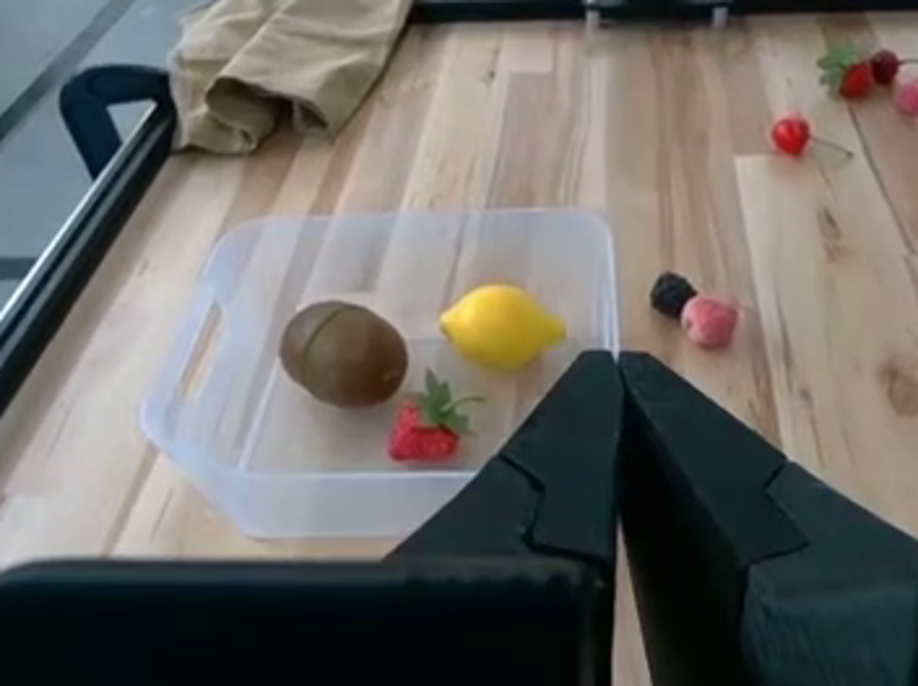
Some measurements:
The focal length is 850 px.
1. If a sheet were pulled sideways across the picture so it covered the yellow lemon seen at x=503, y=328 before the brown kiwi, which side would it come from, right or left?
Right.
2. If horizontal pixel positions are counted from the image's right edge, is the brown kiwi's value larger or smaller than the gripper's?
Larger.
